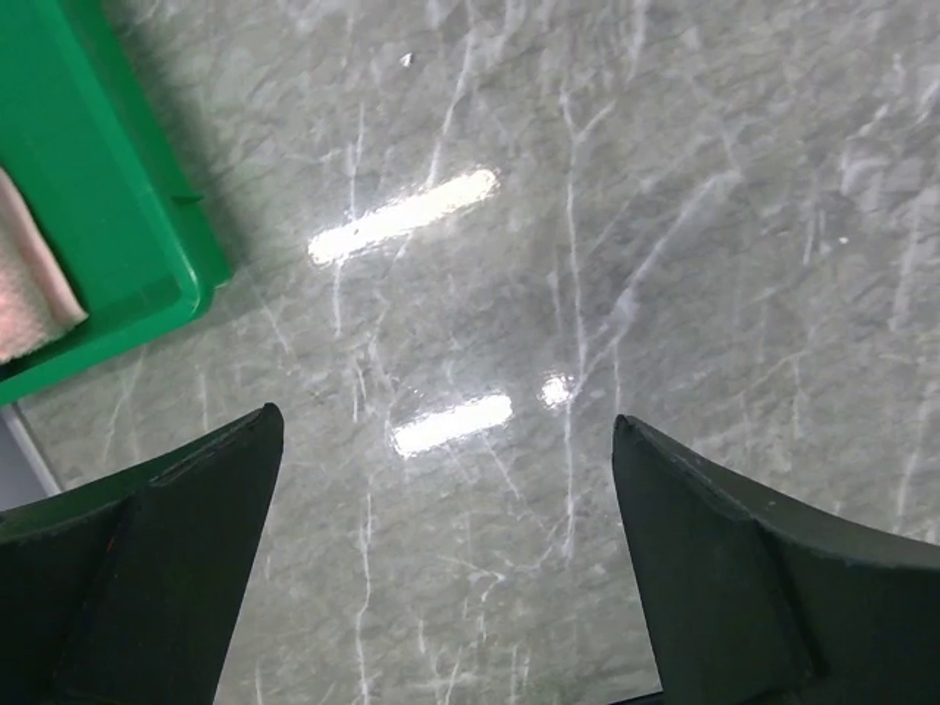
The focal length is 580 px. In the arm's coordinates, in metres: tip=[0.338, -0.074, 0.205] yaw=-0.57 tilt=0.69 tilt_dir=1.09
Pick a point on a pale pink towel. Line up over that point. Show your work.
Pale pink towel: at (30, 288)
Going straight down, the gripper lands at: (483, 323)
Error right in the picture ≈ -0.259 m
Error up in the picture ≈ 0.018 m
Picture right, in the arm's axes = (cos(yaw), sin(yaw)) = (cos(-0.57), sin(-0.57)) = (0.842, -0.540)
Picture up, in the arm's axes = (-sin(yaw), cos(yaw)) = (0.540, 0.842)
Move = error right · picture right + error up · picture up = -0.259 · (0.842, -0.540) + 0.018 · (0.540, 0.842) = (-0.208, 0.155) m
New position = tip + move = (0.338, -0.074) + (-0.208, 0.155) = (0.130, 0.081) m
Length of the move = √((-0.208)² + 0.155²) = 0.259 m
Lined up already (within 0.02 m)? 0.259 ≥ 0.02, so no
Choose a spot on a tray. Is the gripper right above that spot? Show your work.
Tray: at (118, 222)
Going straight down, the gripper lands at: (483, 323)
Error right in the picture ≈ -0.218 m
Error up in the picture ≈ 0.056 m
Picture right, in the arm's axes = (cos(yaw), sin(yaw)) = (cos(-0.57), sin(-0.57)) = (0.842, -0.540)
Picture up, in the arm's axes = (-sin(yaw), cos(yaw)) = (0.540, 0.842)
Move = error right · picture right + error up · picture up = -0.218 · (0.842, -0.540) + 0.056 · (0.540, 0.842) = (-0.153, 0.165) m
New position = tip + move = (0.338, -0.074) + (-0.153, 0.165) = (0.185, 0.091) m
Length of the move = √((-0.153)² + 0.165²) = 0.225 m
Lined up (within 0.02 m)? 0.225 ≥ 0.02, so no
